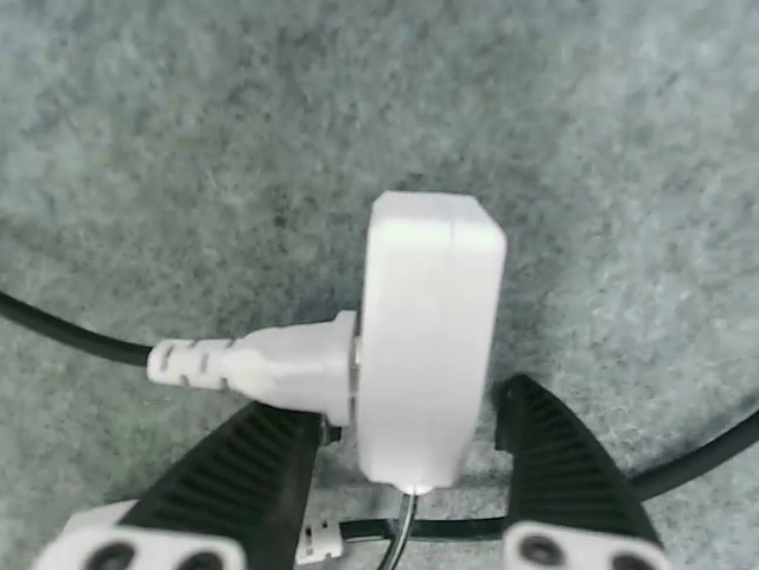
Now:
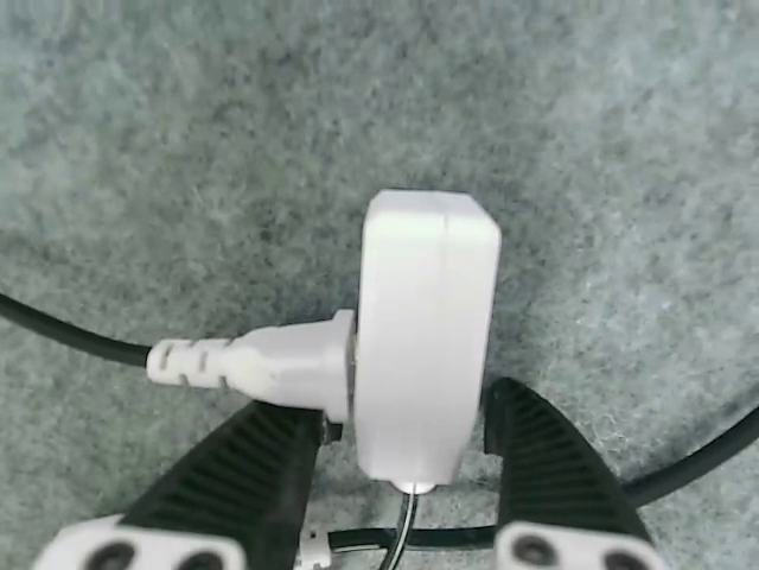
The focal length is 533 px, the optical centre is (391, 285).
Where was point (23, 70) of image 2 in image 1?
[35, 49]
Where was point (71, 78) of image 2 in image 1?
[85, 58]
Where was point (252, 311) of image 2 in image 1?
[264, 298]
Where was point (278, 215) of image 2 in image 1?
[292, 200]
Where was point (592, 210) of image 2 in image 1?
[611, 197]
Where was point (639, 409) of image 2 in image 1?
[654, 400]
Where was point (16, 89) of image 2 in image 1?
[28, 69]
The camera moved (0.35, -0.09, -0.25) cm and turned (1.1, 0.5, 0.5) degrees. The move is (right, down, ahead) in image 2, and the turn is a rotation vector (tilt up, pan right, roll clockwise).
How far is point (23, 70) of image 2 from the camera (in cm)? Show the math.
Same point in image 1: (35, 49)
Lens distortion: small
Without the rotation = (35, 49) rotated by (-1.1, -0.5, -0.5) degrees = (29, 63)
Parallax in y = 63 − 70 = -7 px, too small to triangulate
Depth ≈ 13.9 cm
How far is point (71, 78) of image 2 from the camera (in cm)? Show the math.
Same point in image 1: (85, 58)
Lens distortion: small
Without the rotation = (85, 58) rotated by (-1.1, -0.5, -0.5) degrees = (79, 72)
Parallax in x = 79 − 71 = 8 px, too small to triangulate
Depth ≈ 14.1 cm
